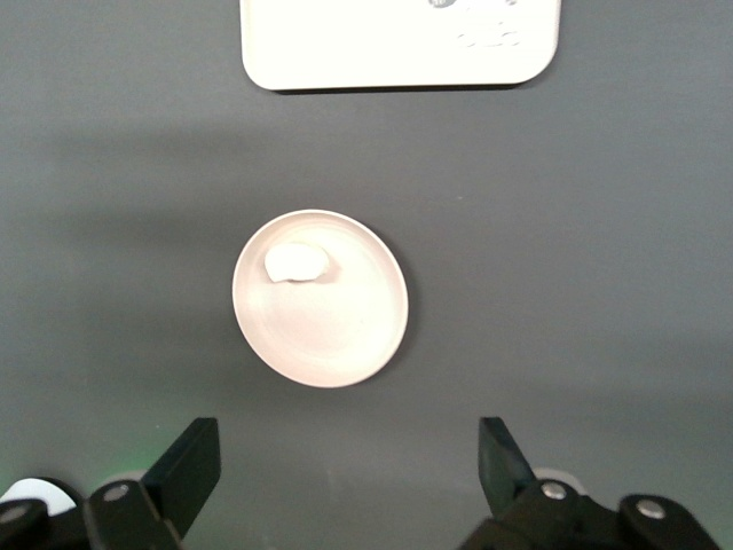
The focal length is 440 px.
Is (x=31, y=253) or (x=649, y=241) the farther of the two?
(x=31, y=253)

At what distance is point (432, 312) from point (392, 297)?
0.047 metres

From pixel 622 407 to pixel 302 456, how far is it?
369 mm

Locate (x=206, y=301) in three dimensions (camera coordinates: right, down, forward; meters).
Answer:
(-0.194, 0.030, 0.529)

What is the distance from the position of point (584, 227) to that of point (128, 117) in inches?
20.03

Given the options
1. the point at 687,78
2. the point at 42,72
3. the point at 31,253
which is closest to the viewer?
the point at 687,78

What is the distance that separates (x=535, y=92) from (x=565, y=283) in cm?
18.9

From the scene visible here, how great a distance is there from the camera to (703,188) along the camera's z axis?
0.408 meters

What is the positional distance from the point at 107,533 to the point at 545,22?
0.474 m

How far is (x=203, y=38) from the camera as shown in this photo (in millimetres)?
468

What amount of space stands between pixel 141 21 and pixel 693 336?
0.663m

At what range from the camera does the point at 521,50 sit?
41.0cm

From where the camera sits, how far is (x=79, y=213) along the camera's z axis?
21.17 inches

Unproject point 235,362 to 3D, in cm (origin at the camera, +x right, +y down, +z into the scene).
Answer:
(-16.3, 10.4, 53.8)

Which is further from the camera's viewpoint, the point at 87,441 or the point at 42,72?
the point at 87,441

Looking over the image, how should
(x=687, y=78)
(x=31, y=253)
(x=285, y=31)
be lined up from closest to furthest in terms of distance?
(x=687, y=78)
(x=285, y=31)
(x=31, y=253)

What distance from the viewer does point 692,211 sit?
0.414 metres

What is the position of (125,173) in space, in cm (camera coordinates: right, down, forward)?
(-28.6, -12.1, 51.5)

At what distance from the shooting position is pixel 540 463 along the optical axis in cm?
49.1

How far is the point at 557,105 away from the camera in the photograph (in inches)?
16.41

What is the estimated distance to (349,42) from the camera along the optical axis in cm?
43.8

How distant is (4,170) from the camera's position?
0.545 m
